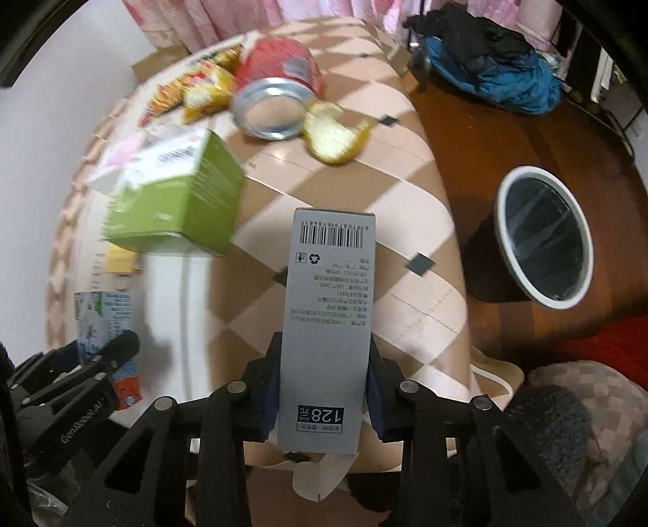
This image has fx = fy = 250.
Where is the red can @ (x=280, y=85) vertically in the frame compared to the tall grey box @ (x=330, y=320), up or down?
up

Hey, quick question: would the tall grey box @ (x=330, y=320) be narrow enough for the gripper if the fingers open to 8cm? Yes or no?
Yes.

